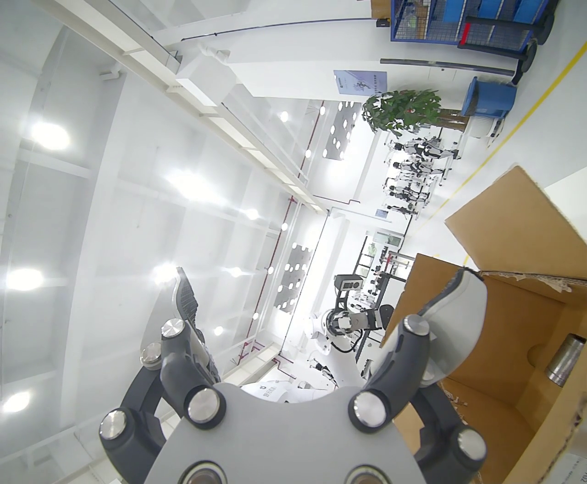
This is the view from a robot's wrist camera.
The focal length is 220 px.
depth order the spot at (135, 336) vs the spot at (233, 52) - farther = The spot at (135, 336).
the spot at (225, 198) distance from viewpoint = 4.26 m.
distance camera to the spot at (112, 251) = 2.91 m.
